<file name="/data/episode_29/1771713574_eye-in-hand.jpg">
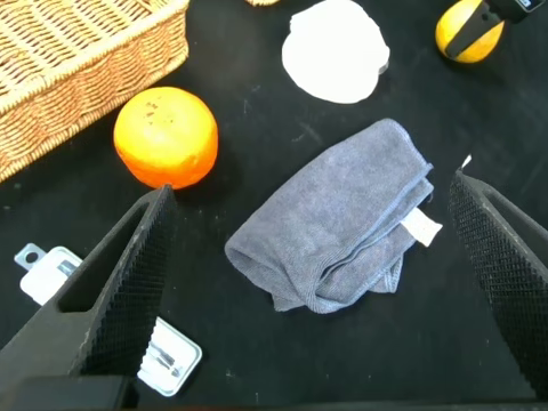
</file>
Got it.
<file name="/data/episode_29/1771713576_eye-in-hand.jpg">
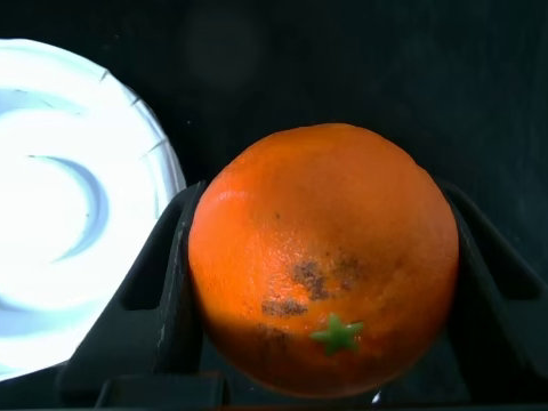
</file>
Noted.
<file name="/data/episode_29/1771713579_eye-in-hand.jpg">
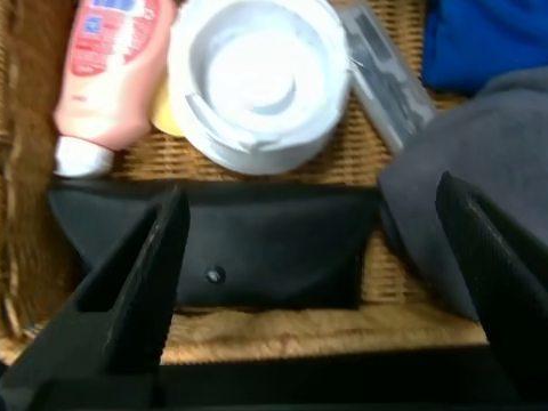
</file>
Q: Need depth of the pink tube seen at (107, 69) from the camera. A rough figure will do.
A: about 20 centimeters
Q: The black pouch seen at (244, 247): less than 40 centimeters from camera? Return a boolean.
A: true
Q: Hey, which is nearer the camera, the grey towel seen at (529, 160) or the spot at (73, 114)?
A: the grey towel seen at (529, 160)
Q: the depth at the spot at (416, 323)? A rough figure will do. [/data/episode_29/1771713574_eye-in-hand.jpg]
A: about 29 centimeters
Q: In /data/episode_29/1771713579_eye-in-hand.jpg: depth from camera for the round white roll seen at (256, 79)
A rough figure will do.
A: about 17 centimeters
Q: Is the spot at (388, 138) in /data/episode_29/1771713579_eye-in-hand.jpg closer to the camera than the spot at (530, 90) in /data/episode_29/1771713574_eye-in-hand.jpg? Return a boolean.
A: true
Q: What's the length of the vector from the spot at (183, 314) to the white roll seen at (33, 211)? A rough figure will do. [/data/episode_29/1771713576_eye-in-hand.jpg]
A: about 6 centimeters
